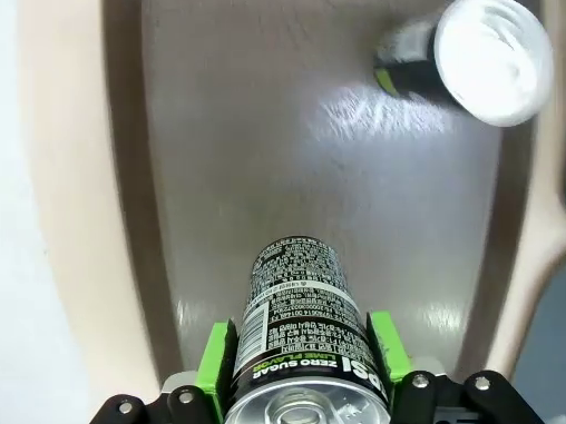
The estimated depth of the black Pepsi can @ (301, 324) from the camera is 0.133m.
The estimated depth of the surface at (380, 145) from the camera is 0.266m.
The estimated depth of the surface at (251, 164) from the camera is 0.272m.
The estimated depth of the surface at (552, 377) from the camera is 0.358m.
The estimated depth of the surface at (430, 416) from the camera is 0.092m.
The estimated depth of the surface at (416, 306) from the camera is 0.315m.
